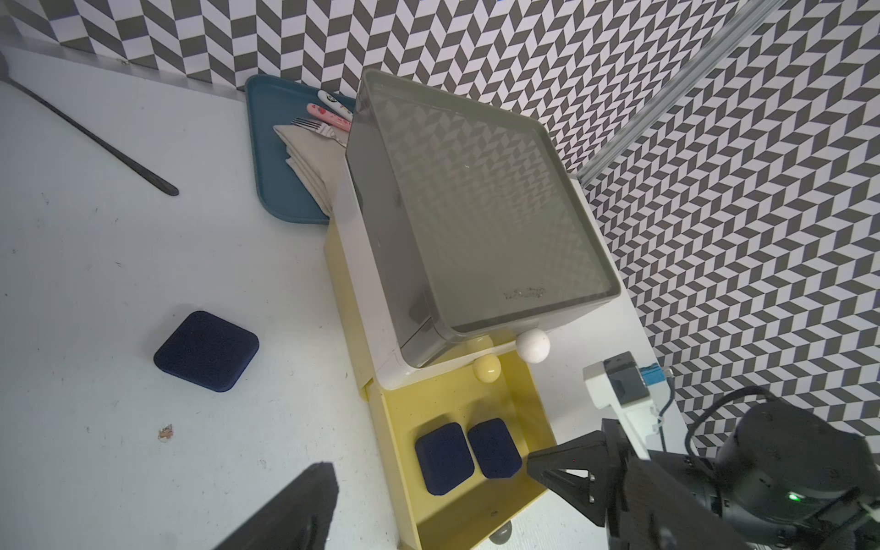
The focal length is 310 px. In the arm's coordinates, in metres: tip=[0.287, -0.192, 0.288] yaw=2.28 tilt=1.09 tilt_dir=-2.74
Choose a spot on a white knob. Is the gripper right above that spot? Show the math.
White knob: at (533, 342)
Spot straight below the gripper: (323, 484)
Error right in the image ~ 0.118 m
Error up in the image ~ 0.095 m
Image right, in the arm's axes = (cos(yaw), sin(yaw)) = (cos(2.28), sin(2.28)) = (-0.651, 0.759)
Image up, in the arm's axes = (-sin(yaw), cos(yaw)) = (-0.759, -0.651)
Move = error right * image right + error up * image up = 0.118 * (-0.651, 0.759) + 0.095 * (-0.759, -0.651) = (-0.149, 0.028) m
Goal = tip + move = (0.287, -0.192) + (-0.149, 0.028) = (0.138, -0.164) m
Length of the move = sqrt((-0.149)**2 + 0.028**2) = 0.152 m
Lined up (within 0.02 m)? 0.152 >= 0.02, so no
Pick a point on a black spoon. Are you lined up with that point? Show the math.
Black spoon: at (160, 184)
Spot straight below the gripper: (323, 484)
Error right in the image ~ -0.213 m
Error up in the image ~ 0.248 m
Image right, in the arm's axes = (cos(yaw), sin(yaw)) = (cos(2.28), sin(2.28)) = (-0.651, 0.759)
Image up, in the arm's axes = (-sin(yaw), cos(yaw)) = (-0.759, -0.651)
Move = error right * image right + error up * image up = -0.213 * (-0.651, 0.759) + 0.248 * (-0.759, -0.651) = (-0.050, -0.323) m
Goal = tip + move = (0.287, -0.192) + (-0.050, -0.323) = (0.237, -0.515) m
Length of the move = sqrt((-0.050)**2 + (-0.323)**2) = 0.327 m
Lined up (within 0.02 m)? 0.327 >= 0.02, so no
